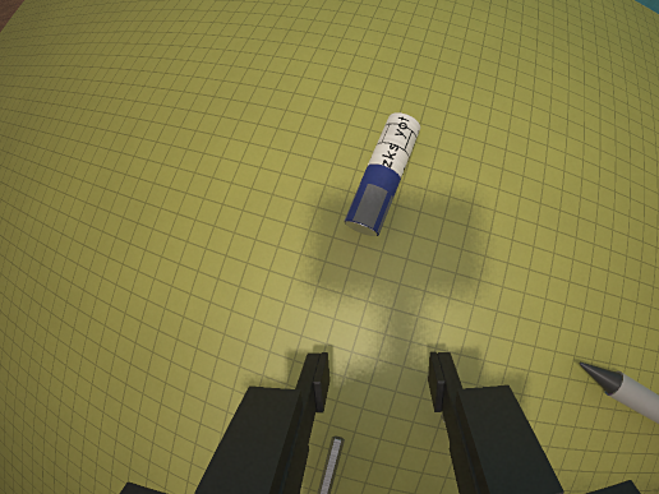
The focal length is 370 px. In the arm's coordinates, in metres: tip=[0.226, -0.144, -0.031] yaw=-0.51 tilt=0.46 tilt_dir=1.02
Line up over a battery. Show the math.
Battery: pixel (382, 175)
Spot straight below the gripper: (378, 364)
Error right in the picture: about 0.001 m
Error up in the picture: about 0.069 m
Picture right, in the arm's axes = (cos(yaw), sin(yaw)) = (cos(-0.51), sin(-0.51)) = (0.873, -0.488)
Picture up, in the arm's axes = (-sin(yaw), cos(yaw)) = (0.488, 0.873)
Move = error right * picture right + error up * picture up = 0.001 * (0.873, -0.488) + 0.069 * (0.488, 0.873) = (0.035, 0.060) m
Target = tip + move = (0.226, -0.144) + (0.035, 0.060) = (0.261, -0.084) m
Distance to move = sqrt(0.035^2 + 0.060^2) = 0.069 m
Lined up before moving (within 0.02 m)? 0.069 >= 0.02, so no
